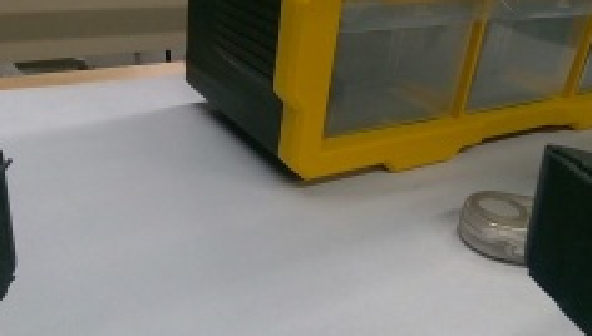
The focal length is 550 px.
Compute the depth of the spot at pixel <370, 38> in camera coordinates. (in millimeters) Answer in JSON.
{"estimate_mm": 310}

Estimate how far from the lens the spot at pixel <420, 11> is. (in millimeters) Answer in JSON.
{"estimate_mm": 308}

The spot at pixel <490, 224> is how far from the camera, in millimeters? Answer in JSON.
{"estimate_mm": 279}

need distance the spot at pixel <590, 294> to the spot at pixel <420, 11>
(in millimeters) Answer in JSON.
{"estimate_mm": 244}

Which of these is closer to the viewer: the spot at pixel <568, 287> or the spot at pixel <337, 63>? Answer in JSON.
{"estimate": "spot at pixel <568, 287>"}

So which is further, the spot at pixel <457, 216> or the spot at pixel <590, 294>? Answer in JSON.
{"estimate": "spot at pixel <457, 216>"}

